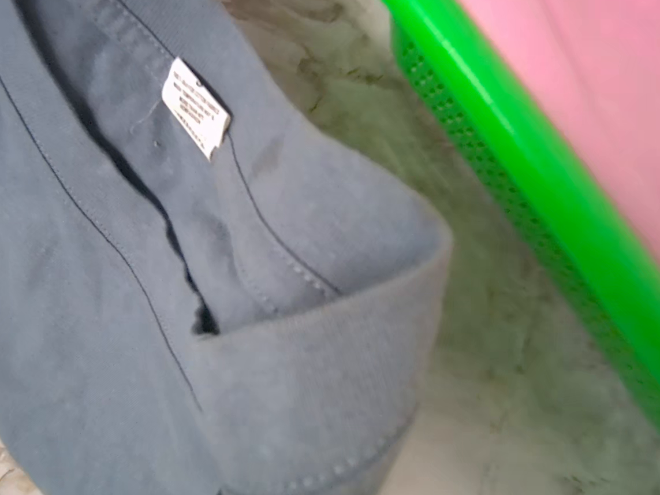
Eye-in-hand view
> I want to know how far the point at (450,179) is from the camera.
[A] 22.3cm
[B] 45.4cm
[C] 92.8cm
[D] 189.6cm
A
> how far apart the point at (416,464) and the point at (40,204)
[A] 22.1cm
[B] 15.0cm
[C] 10.1cm
[D] 32.7cm
A
> the point at (504,440) or the point at (40,204) nearer to camera
[A] the point at (40,204)
[B] the point at (504,440)
A
> Compute the depth of the point at (34,208) in camera coordinates.
[A] 28.2cm
[B] 17.2cm
[C] 46.2cm
B
